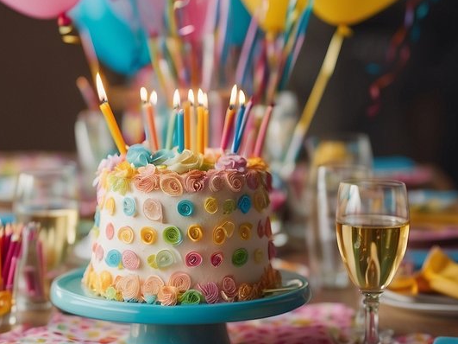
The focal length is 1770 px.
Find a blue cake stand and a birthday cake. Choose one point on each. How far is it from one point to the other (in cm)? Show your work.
Blue cake stand: at (178, 321), depth ≈ 168.3 cm
Birthday cake: at (182, 227), depth ≈ 171.3 cm
Difference across the image ≈ 8.7 cm
Depth difference = 171.3 - 168.3 = 3.0 cm
Straight-line distance = sqrt(difference across the image^2 + depth difference^2) = sqrt(8.7^2 + 3.0^2) = 9.2 cm
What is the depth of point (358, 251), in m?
1.734
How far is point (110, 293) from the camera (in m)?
1.725
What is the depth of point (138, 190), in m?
1.717
